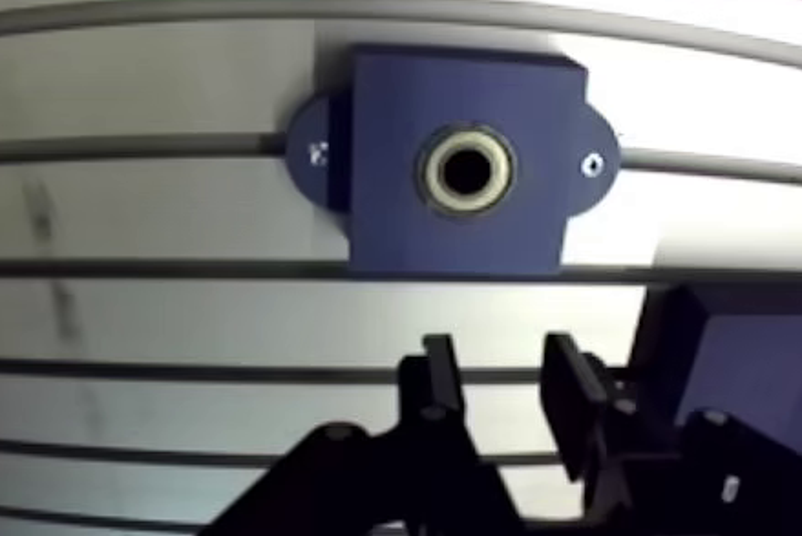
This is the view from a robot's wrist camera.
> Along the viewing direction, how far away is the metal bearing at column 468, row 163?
Roughly 223 mm
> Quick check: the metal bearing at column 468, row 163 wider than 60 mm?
No
